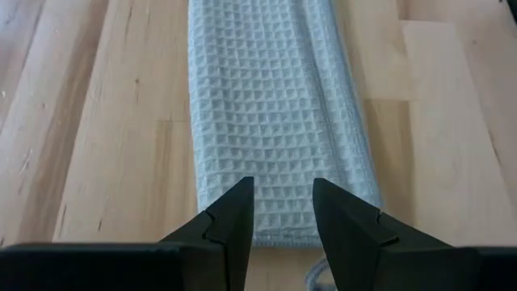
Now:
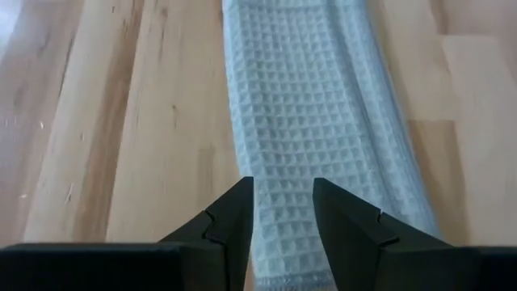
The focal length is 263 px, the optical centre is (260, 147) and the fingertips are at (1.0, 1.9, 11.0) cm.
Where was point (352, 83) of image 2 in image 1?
[310, 61]
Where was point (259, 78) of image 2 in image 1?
[218, 53]
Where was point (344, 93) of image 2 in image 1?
[301, 70]
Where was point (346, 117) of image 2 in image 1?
[302, 92]
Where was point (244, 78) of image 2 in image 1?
[203, 52]
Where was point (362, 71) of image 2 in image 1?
[320, 50]
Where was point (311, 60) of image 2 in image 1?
[271, 39]
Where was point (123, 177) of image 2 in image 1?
[82, 145]
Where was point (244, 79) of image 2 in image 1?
[203, 53]
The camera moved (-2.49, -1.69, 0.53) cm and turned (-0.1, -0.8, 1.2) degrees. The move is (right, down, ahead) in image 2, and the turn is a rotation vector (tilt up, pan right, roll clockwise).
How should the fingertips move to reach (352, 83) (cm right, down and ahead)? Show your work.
Match in image 1: (310, 61)
Lens distortion: small
Without the rotation = (310, 61) rotated by (0.1, 0.8, -1.2) degrees = (312, 59)
Parallax in x = 312 - 352 = -40 px
Pixels from centre = 312 - 260 = 52 px
Depth = (focal length × move right - pixels from centre × move ahead) / parallax = (263 × (-2.49) - 52 × 0.53) / (-40) = (-654.87 - 27.56) / (-40) = -682.43 / (-40) = 17.1 cm
Right of the camera = (x - centre x) × depth / focal length = (352 - 260) × 17.1 / 263 = 6.0 cm
Down from the camera = (y - centre y) × depth / focal length = (83 - 147) × 17.1 / 263 = -4.2 cm
From the fingertips = (right, down, depth) - fingertips = (6.0, -4.2, 17.1) - (1.0, 1.9, 11.0) = (5.0, -6.1, 6.1) cm
If I closed now, would that point be between the fingertips? no
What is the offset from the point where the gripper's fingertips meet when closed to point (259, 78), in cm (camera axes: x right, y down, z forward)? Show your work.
Match in image 1: (218, 53)
Lens distortion: small
Without the rotation = (218, 53) rotated by (0.1, 0.8, -1.2) degrees = (220, 54)
Parallax in x = 220 - 259 = -39 px
Pixels from centre = 220 - 260 = -40 px
Depth = (focal length × move right - pixels from centre × move ahead) / parallax = (263 × (-2.49) - (-40) × 0.53) / (-39) = (-654.87 - (-21.2)) / (-39) = -633.67 / (-39) = 16.2 cm
Right of the camera = (x - centre x) × depth / focal length = (259 - 260) × 16.2 / 263 = -0.1 cm
Down from the camera = (y - centre y) × depth / focal length = (78 - 147) × 16.2 / 263 = -4.3 cm
From the fingertips = (right, down, depth) - fingertips = (-0.1, -4.3, 16.2) - (1.0, 1.9, 11.0) = (-1.1, -6.2, 5.2) cm
If I closed now, would that point be between the fingertips? no
